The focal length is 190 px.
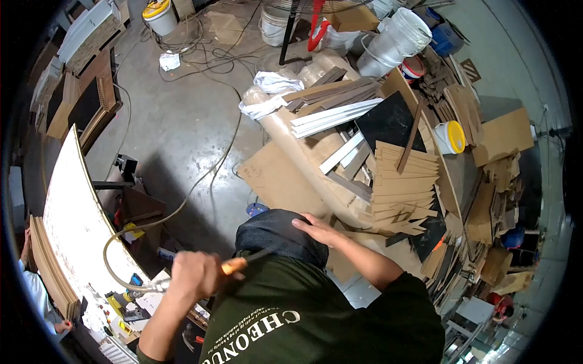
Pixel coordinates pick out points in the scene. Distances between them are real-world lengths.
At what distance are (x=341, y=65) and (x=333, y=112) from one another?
536 mm

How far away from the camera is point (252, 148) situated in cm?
127.1

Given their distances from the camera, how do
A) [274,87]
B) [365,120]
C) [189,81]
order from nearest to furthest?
[365,120] → [274,87] → [189,81]

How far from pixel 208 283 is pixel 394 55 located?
61.93 inches

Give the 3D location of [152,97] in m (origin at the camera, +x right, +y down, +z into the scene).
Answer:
(-1.255, -0.723, 1.183)

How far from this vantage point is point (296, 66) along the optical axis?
1.27 meters

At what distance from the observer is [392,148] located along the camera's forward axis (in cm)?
86.8

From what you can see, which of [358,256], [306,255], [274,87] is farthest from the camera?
[274,87]

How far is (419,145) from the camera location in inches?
36.24

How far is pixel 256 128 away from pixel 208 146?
374mm

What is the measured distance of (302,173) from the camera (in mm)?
1136

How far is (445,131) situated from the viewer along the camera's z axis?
4.097 ft

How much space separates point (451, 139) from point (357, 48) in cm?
115.3

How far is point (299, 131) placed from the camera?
80.8cm

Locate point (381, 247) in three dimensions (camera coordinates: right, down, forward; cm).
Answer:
(56.0, 44.2, 105.3)

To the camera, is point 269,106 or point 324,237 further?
point 269,106

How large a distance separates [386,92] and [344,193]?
98.6 centimetres

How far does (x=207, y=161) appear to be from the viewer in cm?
121.3

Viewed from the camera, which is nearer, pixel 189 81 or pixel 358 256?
pixel 358 256

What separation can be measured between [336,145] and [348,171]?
0.16 meters

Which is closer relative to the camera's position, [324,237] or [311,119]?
[324,237]

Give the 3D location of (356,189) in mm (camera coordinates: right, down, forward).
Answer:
(335, 58, 956)

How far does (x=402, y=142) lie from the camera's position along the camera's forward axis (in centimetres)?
90.7
